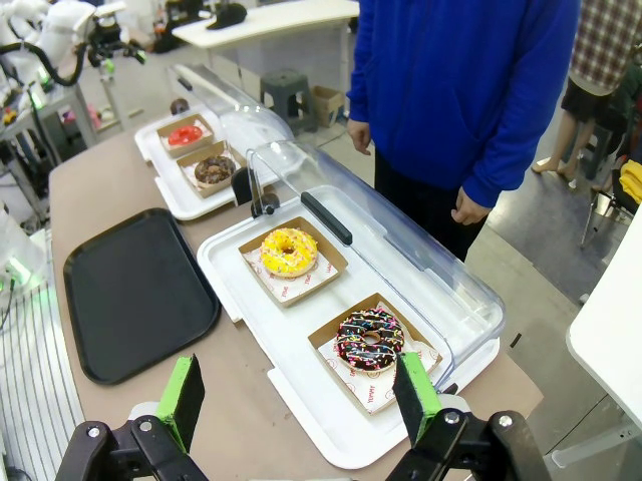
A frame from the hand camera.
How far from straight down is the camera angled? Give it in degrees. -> 43°
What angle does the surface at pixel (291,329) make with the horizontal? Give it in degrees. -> 2°
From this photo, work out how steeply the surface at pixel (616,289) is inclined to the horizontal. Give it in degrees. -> 1°
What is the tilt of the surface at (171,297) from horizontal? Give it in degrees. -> 1°
